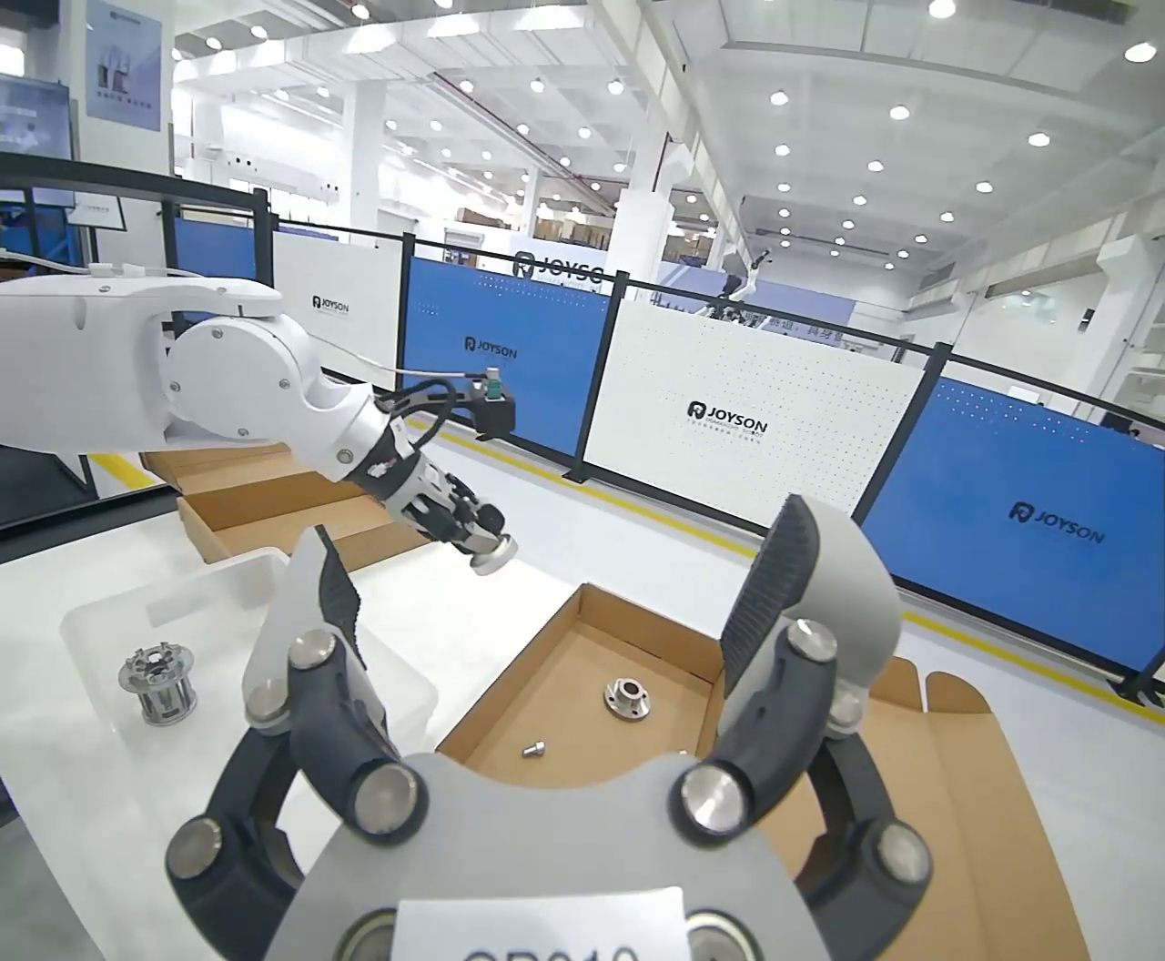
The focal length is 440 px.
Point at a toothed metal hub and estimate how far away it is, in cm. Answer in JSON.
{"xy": [161, 693], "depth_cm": 36.1}
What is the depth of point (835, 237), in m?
5.378
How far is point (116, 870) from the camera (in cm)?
26.8
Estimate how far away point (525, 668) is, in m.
0.469
